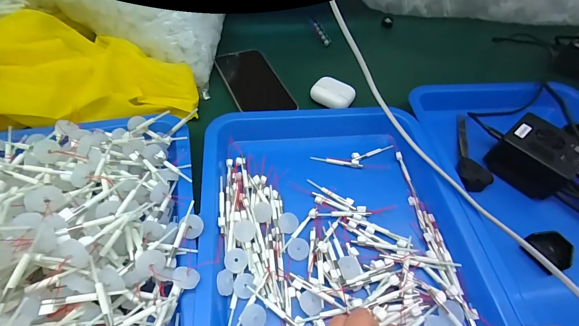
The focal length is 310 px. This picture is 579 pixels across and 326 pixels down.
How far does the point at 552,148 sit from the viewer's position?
0.345 meters

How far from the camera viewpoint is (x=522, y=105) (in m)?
0.440

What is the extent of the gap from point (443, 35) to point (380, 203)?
1.571 ft

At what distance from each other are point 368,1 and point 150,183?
0.501 meters

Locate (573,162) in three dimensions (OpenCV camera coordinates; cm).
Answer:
(30.8, 0.0, 33.5)

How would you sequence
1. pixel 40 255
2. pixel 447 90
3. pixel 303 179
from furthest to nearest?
pixel 447 90 → pixel 303 179 → pixel 40 255

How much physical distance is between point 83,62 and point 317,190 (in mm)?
316

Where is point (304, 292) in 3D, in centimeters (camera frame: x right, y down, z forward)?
(1.3, 11.6, 27.6)

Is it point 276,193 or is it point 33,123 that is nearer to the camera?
point 276,193

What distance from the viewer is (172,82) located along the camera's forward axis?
0.400 m

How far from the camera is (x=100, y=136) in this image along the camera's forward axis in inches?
12.57

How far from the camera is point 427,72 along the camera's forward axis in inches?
26.19

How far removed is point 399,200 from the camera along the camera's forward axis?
34.5 centimetres

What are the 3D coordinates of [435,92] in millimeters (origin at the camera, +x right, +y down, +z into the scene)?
(196, -95, 416)

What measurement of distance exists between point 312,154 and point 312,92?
105 millimetres

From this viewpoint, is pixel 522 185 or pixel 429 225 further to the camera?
pixel 522 185

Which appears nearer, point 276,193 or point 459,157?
point 276,193

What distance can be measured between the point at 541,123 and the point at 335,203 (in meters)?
0.264

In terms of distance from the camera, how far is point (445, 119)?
1.383ft

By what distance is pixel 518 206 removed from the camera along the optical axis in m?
0.371

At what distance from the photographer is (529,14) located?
22.55 inches

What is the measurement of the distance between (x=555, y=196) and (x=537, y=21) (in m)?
0.410

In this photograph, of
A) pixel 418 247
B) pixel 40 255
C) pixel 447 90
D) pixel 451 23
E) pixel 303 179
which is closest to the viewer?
pixel 40 255
